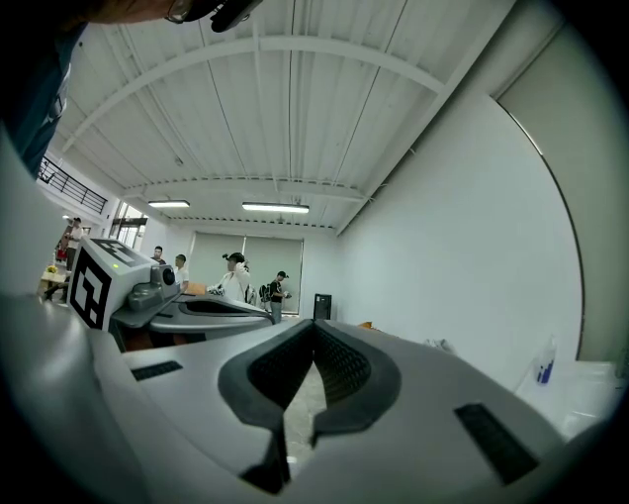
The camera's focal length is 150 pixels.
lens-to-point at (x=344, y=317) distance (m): 3.23
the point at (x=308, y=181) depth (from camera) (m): 2.20
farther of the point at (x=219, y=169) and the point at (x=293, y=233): point at (x=293, y=233)
